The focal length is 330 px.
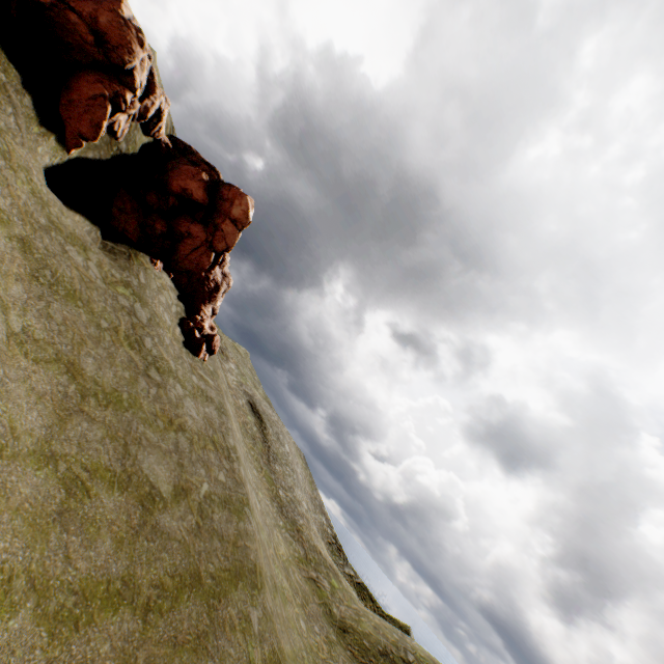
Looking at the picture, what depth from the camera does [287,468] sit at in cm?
4325

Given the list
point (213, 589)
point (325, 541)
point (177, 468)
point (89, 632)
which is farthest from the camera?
point (325, 541)

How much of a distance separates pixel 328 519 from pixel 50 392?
56.0m

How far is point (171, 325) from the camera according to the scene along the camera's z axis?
2041 cm

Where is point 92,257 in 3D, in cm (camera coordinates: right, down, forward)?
(-1096, -340, 1522)

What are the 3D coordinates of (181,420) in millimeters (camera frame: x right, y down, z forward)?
(-7424, 4363, 16328)

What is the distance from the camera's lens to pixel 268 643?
46.2 ft

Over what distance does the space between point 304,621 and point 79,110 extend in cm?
3170

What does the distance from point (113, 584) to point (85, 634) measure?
136 cm

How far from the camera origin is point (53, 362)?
1059 centimetres

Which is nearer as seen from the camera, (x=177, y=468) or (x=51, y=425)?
(x=51, y=425)

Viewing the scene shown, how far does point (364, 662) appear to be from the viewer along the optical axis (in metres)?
24.4

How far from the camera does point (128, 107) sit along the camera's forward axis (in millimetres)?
16141

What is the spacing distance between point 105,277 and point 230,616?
1536cm

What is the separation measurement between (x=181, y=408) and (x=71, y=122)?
13903mm

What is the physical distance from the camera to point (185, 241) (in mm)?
22656

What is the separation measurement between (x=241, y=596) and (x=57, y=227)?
16.9m

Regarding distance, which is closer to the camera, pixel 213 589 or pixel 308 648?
pixel 213 589

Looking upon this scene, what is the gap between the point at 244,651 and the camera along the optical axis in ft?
41.0

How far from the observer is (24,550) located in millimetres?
7434

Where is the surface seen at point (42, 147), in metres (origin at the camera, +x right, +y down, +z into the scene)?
(-12.16, -7.72, 13.92)

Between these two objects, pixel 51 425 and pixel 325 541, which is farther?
pixel 325 541

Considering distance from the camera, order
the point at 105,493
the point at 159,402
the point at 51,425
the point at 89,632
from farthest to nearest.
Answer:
the point at 159,402 > the point at 105,493 > the point at 51,425 > the point at 89,632
